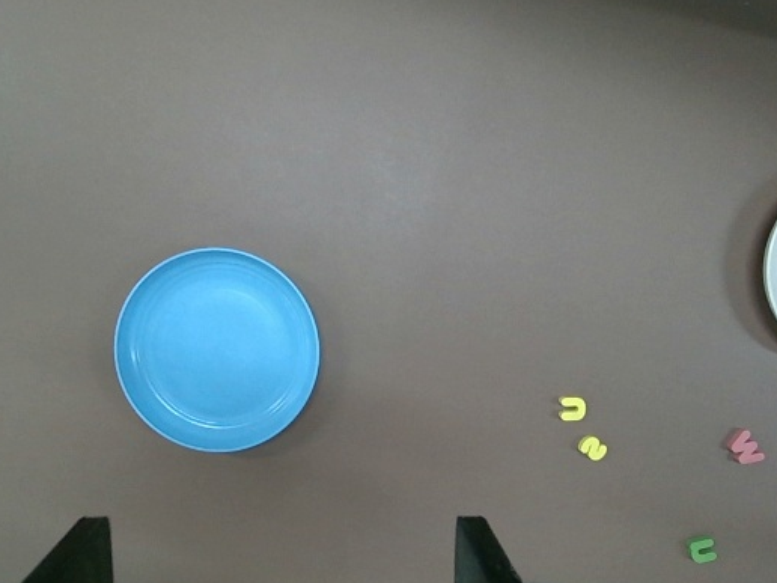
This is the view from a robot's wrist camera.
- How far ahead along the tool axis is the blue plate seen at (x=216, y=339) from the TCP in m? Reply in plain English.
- 0.416 metres in the pointing direction.
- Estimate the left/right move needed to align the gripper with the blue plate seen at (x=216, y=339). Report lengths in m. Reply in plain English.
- Something like 0.096 metres left.
